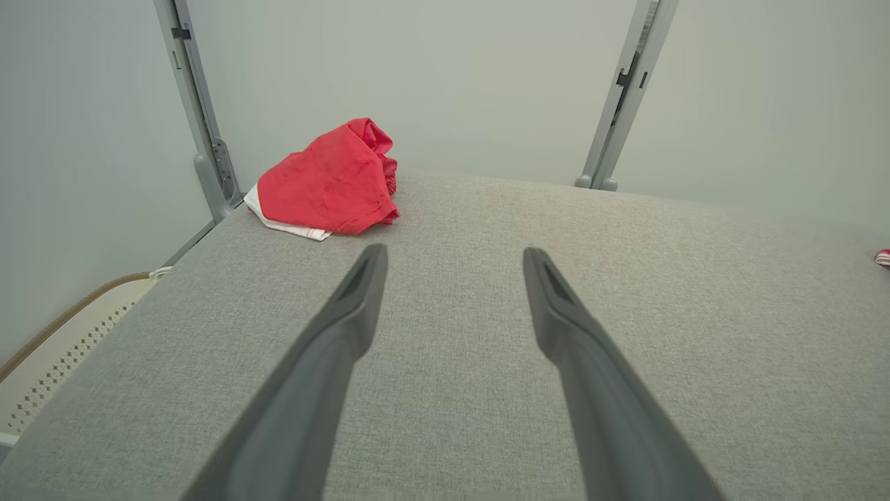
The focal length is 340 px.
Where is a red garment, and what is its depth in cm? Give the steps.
Location: (325, 190)
Edge pixels: (262, 208), (395, 163)
Size in pixels = √((395 - 262)² + (208 - 163)²) = 140 px
True size ≈ 16.4 cm
Distance from the camera = focal length · true size / size in pixels = 340 · 16.4 / 140 = 39.8 cm
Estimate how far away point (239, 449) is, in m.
0.05
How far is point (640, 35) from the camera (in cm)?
72.3
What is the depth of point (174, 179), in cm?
71.0
